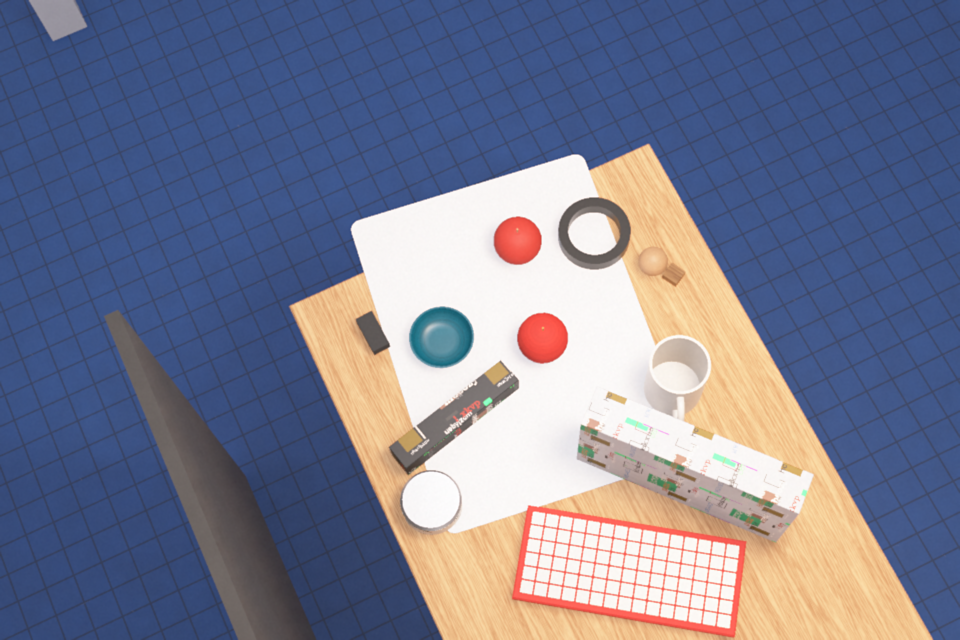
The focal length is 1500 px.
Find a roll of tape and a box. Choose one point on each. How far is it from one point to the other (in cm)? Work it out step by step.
Roll of tape: pixel (605, 210), depth ≈ 220.1 cm
Box: pixel (691, 465), depth ≈ 189.7 cm
Difference across the image ≈ 35.4 cm
Depth difference = 220.1 − 189.7 = 30.4 cm
Straight-line distance = √(difference across the image² + depth difference²) = √(35.4² + 30.4²) = 46.7 cm
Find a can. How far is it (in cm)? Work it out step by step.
Pixel: (431, 502)
Edge pixels: (431, 470), (431, 534)
Span in the image = 534 − 470 = 64 px
Real span ≈ 8.8 cm
Distance = focal length × real span / span in the image = 1500 × 8.8 / 64 = 206.3 cm
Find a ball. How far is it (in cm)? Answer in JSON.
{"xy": [653, 261], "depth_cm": 215.0}
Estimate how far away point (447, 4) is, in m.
3.178
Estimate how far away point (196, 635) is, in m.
2.756
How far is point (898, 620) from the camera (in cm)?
201.3
